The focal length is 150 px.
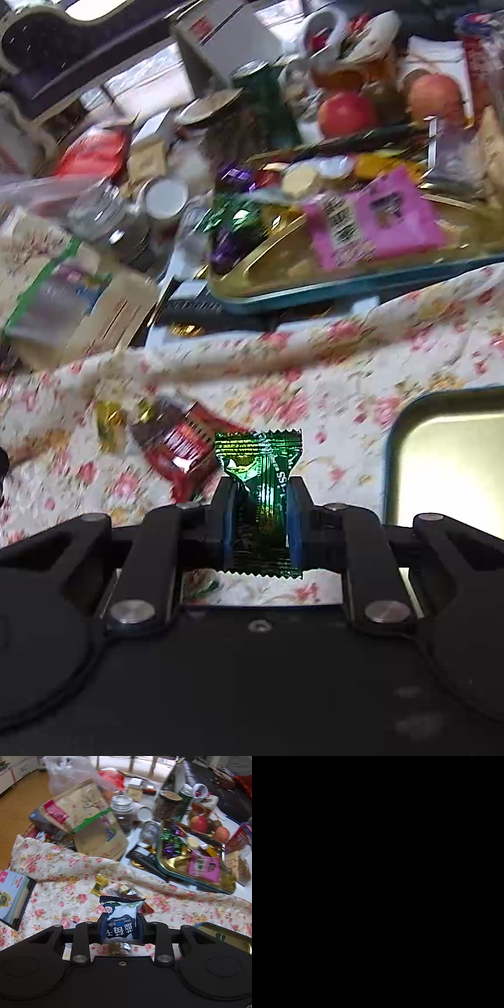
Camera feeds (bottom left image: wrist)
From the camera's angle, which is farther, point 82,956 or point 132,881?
point 132,881

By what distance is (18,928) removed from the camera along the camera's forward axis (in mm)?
284

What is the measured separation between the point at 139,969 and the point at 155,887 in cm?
31.3

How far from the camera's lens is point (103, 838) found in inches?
13.67

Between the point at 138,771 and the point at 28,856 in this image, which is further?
the point at 138,771

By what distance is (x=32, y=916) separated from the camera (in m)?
0.301

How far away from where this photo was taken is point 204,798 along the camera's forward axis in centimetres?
52.4

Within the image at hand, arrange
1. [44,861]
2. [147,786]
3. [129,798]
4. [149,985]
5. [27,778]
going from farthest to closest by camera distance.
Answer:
1. [27,778]
2. [147,786]
3. [129,798]
4. [44,861]
5. [149,985]

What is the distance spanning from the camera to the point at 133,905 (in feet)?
0.457

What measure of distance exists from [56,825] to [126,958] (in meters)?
0.331

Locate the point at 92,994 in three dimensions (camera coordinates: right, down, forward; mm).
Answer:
(-12, 41, 40)

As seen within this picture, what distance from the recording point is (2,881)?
0.294m

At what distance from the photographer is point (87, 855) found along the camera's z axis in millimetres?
332

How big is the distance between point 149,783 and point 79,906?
638mm

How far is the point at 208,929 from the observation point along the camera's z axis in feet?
1.110

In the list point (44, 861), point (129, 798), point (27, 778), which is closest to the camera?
point (44, 861)

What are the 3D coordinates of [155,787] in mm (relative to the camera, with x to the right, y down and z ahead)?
(140, -446, 568)

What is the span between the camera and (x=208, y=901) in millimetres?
377

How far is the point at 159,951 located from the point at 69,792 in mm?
394

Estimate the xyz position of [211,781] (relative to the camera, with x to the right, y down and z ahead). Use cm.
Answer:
(72.3, -84.1, 83.0)

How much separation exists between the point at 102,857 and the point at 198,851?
0.872 feet

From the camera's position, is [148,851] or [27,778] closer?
[148,851]

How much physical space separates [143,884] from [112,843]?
5.14 inches
